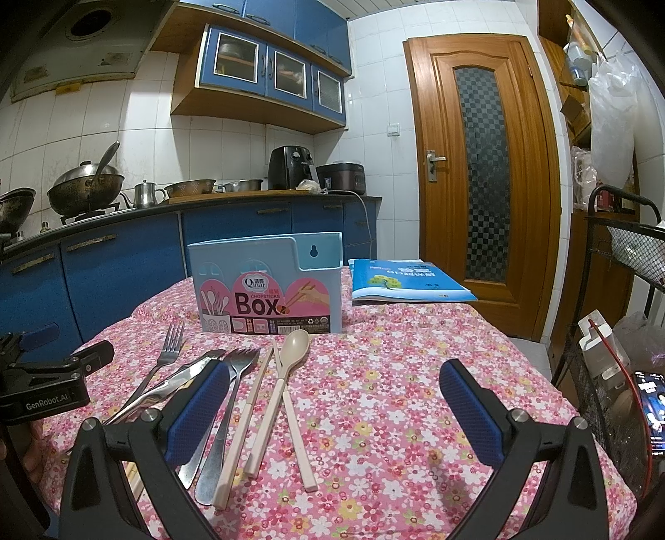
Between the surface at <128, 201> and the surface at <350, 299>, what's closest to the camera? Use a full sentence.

Out of the surface at <128, 201> and the surface at <350, 299>, closest to the camera is the surface at <350, 299>.

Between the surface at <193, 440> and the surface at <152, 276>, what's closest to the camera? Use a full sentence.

Out of the surface at <193, 440> and the surface at <152, 276>, closest to the camera is the surface at <193, 440>.

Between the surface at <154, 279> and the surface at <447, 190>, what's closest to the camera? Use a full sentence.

Out of the surface at <154, 279> and the surface at <447, 190>, closest to the camera is the surface at <154, 279>.

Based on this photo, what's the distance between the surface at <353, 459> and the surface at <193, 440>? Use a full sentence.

The surface at <353, 459> and the surface at <193, 440> are 0.099 m apart.

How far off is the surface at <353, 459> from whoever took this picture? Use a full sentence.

The picture puts the surface at <353, 459> at a depth of 0.127 m.

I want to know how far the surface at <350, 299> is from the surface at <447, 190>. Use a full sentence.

In the real scene, the surface at <350, 299> and the surface at <447, 190> are separated by 1.150 m, point to point.

